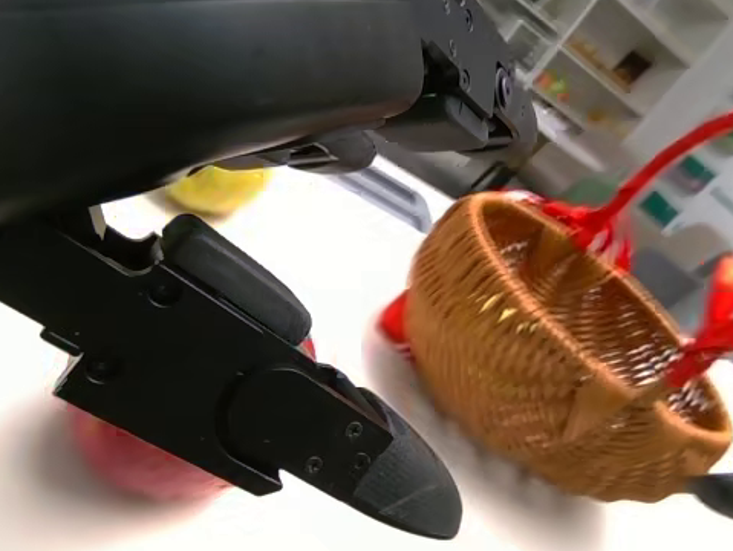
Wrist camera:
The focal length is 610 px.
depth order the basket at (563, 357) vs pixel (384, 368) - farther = pixel (384, 368)
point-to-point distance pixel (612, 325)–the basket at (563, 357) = 6.8 in
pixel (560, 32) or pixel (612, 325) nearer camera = pixel (612, 325)
